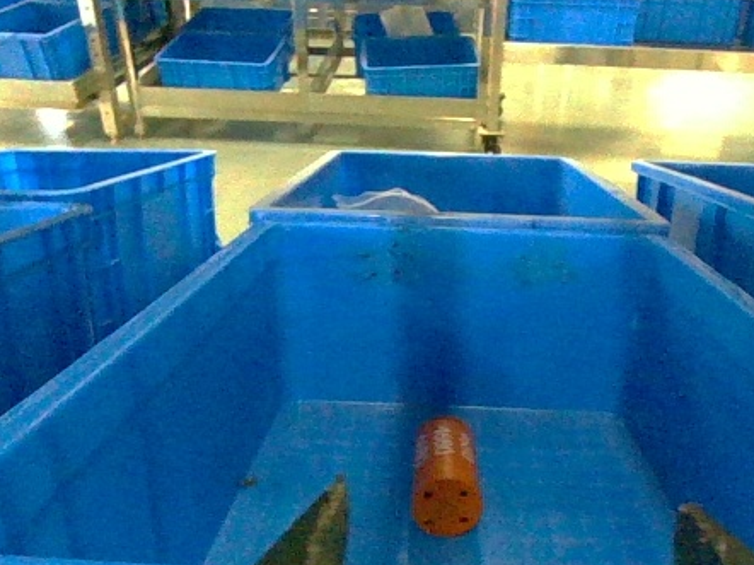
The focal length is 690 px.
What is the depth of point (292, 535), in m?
0.09
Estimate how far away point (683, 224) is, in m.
0.82
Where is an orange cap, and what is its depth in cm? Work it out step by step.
Pixel: (446, 477)
Opposite edges: (413, 477), (480, 477)
Size in the image = 480 - 413 = 67 px
Real size ≈ 4.2 cm
Distance = focal length × real size / size in the image = 690 × 4.2 / 67 = 43.3 cm
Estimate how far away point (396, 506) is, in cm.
46.4
